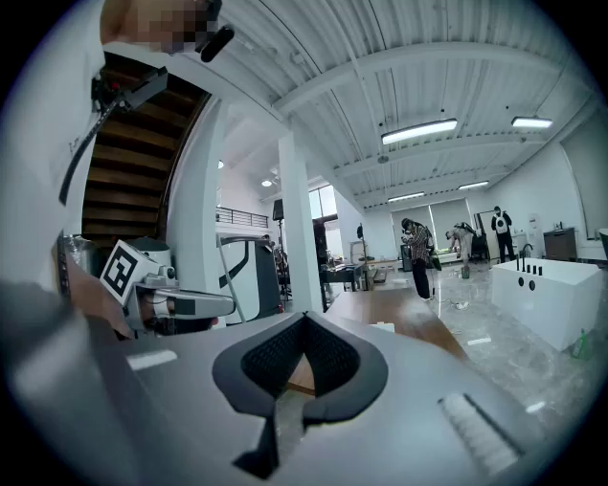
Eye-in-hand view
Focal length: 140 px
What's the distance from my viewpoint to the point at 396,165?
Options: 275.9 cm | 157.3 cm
275.9 cm
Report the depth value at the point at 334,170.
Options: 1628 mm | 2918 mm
2918 mm
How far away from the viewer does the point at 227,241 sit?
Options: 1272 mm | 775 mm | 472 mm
1272 mm
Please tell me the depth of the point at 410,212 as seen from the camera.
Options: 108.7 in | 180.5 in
180.5 in
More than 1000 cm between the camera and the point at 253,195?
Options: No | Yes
No
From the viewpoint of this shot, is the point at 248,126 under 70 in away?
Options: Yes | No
No
